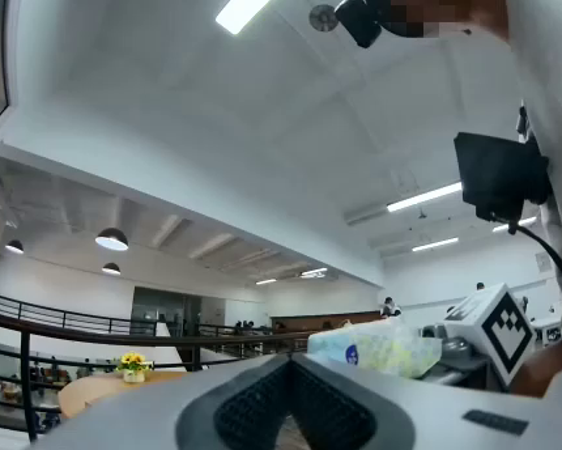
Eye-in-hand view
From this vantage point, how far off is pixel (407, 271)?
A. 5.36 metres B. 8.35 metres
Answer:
A. 5.36 metres
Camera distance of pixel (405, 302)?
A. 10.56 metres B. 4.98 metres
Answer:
B. 4.98 metres
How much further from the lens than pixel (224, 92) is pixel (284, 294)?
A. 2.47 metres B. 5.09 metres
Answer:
B. 5.09 metres
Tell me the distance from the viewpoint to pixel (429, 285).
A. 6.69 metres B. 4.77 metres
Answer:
B. 4.77 metres
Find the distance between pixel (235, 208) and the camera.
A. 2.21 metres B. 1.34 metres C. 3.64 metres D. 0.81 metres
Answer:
A. 2.21 metres
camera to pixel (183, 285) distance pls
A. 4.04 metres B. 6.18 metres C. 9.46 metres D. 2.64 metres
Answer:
B. 6.18 metres
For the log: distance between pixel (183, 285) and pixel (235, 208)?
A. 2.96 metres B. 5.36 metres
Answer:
B. 5.36 metres
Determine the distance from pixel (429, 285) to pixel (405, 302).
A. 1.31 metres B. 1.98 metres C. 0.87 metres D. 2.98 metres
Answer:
C. 0.87 metres
